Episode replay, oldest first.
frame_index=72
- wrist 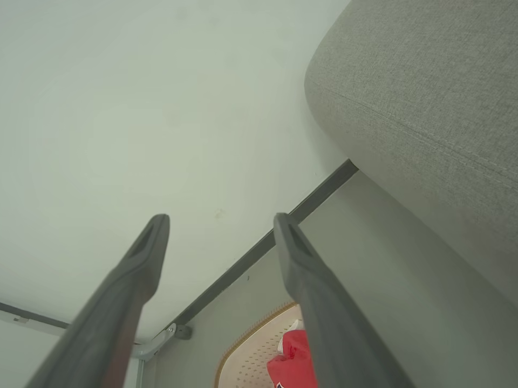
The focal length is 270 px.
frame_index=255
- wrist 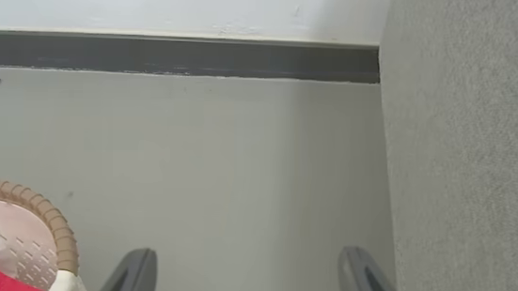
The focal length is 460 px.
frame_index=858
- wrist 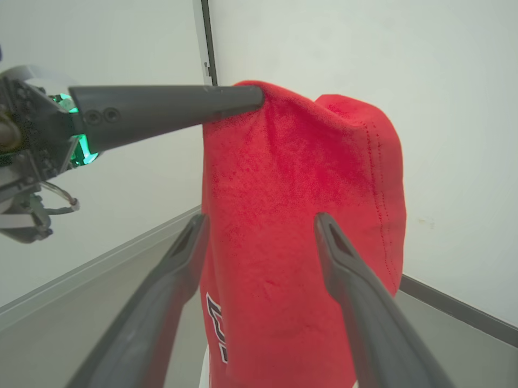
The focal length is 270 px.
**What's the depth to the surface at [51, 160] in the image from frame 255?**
Approximately 505 mm

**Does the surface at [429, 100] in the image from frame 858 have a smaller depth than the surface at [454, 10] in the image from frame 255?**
No

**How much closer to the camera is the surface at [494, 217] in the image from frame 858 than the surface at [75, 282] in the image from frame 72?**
291 mm

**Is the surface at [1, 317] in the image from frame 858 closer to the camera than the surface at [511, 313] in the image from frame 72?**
No

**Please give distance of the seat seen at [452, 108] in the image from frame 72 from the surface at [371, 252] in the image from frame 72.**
Approximately 419 mm

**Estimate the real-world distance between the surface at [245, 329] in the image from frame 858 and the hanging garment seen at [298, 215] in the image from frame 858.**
Approximately 71 mm

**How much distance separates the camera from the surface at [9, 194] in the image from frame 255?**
Approximately 286 mm

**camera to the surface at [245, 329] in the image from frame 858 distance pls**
Approximately 146 mm

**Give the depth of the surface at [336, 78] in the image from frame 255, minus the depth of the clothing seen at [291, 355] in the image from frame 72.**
118 mm

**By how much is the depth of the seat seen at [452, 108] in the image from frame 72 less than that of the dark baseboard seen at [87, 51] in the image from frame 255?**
368 mm

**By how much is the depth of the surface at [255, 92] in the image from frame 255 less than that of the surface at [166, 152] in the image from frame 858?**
229 mm

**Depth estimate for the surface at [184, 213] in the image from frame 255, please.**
Approximately 451 mm

